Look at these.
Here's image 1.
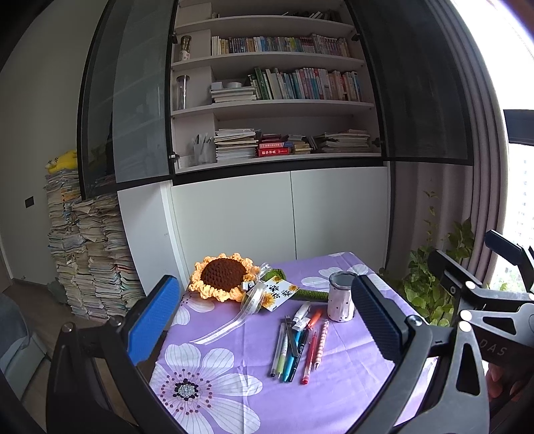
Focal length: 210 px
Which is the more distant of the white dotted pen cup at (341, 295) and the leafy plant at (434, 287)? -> The leafy plant.
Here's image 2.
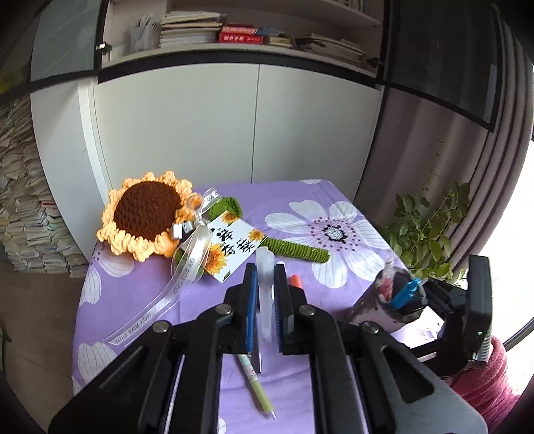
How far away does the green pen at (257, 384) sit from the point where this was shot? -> 17.0 centimeters.
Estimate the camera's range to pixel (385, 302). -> 16.6 centimeters.
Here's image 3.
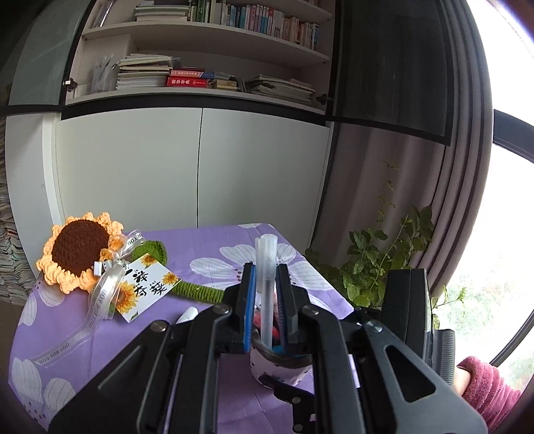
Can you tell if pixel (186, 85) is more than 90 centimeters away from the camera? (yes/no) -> No.
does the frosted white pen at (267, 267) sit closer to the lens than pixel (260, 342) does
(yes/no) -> Yes.
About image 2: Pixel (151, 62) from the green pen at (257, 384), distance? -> 73.3 centimeters.
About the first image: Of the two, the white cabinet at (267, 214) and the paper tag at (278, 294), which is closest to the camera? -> The paper tag.
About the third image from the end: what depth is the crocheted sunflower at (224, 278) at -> 52.0 centimeters.
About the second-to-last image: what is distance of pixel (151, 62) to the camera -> 38.6 centimeters.
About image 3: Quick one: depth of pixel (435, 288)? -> 49.0 centimeters.
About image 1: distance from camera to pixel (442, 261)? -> 9.9 centimeters.
